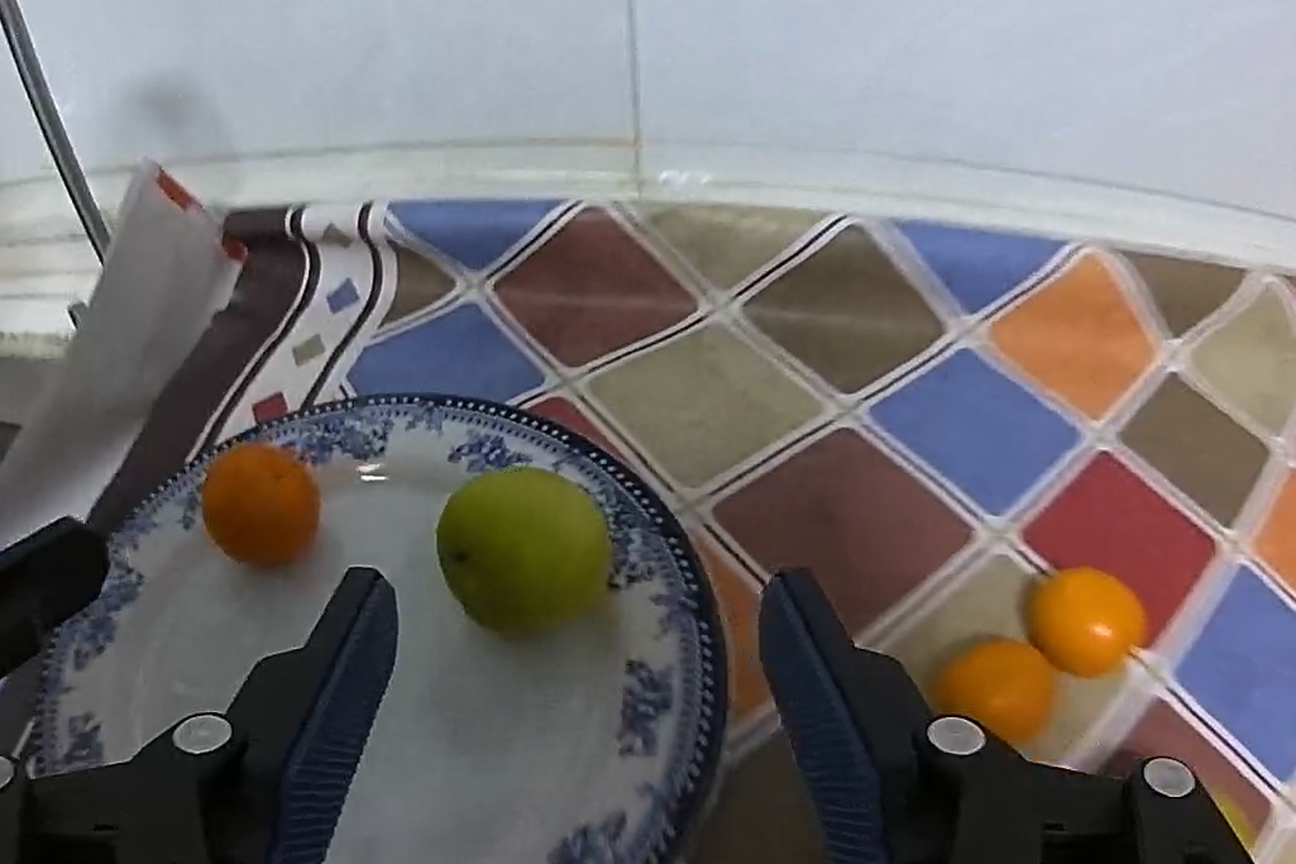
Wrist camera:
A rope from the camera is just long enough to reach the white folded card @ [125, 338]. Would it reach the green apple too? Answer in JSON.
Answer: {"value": "yes"}
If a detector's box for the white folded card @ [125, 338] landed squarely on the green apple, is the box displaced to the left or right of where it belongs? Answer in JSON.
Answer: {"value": "right"}
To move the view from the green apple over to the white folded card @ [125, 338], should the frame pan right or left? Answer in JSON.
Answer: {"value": "left"}
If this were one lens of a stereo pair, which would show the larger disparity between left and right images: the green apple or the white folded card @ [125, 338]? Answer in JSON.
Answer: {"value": "the green apple"}
